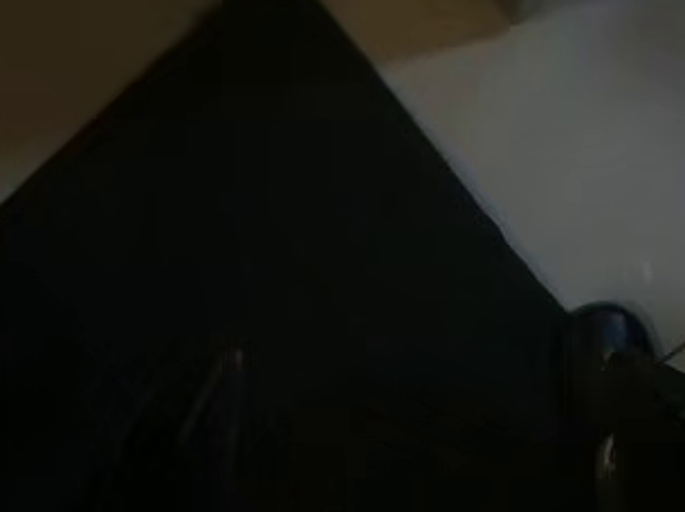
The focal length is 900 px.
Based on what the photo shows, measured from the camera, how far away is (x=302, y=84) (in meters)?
0.64

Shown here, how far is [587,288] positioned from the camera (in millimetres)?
628

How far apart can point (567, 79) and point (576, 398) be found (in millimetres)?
223

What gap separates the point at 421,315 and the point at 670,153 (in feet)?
0.67

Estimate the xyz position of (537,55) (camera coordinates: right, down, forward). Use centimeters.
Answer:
(13.3, -13.6, 61.3)

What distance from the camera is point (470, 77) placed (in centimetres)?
62.2

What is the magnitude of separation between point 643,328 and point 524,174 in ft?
0.45

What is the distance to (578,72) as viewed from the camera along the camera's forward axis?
61.0 centimetres

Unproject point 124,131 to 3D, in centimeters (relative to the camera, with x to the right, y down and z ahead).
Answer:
(-15.9, -9.0, 66.8)

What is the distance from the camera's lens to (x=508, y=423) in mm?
646

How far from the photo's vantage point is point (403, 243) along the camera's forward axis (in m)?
0.64

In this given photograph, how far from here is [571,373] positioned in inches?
24.86

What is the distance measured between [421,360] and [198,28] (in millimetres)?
284

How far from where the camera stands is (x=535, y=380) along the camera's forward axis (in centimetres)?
64.0

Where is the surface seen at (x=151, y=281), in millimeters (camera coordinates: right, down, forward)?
(-143, 20, 677)

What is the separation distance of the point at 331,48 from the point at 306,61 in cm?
2.0

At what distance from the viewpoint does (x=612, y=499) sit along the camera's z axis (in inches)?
3.94

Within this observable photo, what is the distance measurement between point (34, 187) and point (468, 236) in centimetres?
33.0
